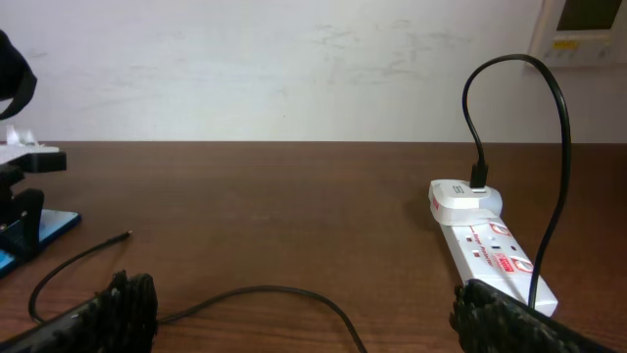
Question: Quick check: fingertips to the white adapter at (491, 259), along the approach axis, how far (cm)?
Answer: 17.3 cm

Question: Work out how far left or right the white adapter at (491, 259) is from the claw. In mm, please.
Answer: right 173 mm

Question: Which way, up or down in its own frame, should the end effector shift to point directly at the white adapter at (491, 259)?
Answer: down

